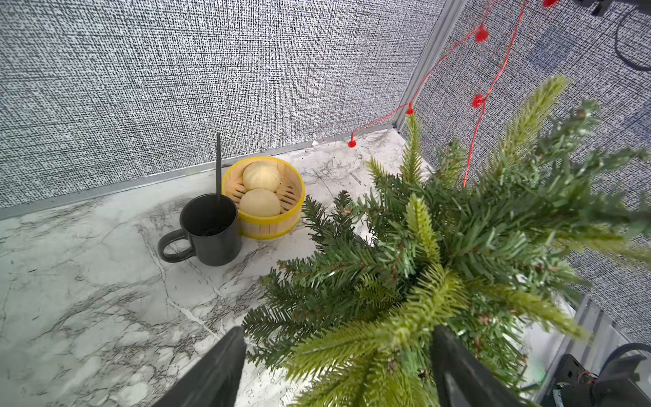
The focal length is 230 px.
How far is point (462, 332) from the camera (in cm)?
15.3
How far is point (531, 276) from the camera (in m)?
0.13
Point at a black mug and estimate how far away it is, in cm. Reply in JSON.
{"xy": [209, 224], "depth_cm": 39.4}
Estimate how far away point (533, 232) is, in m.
0.13
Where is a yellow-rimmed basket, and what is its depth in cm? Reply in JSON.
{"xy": [258, 228], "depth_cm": 42.1}
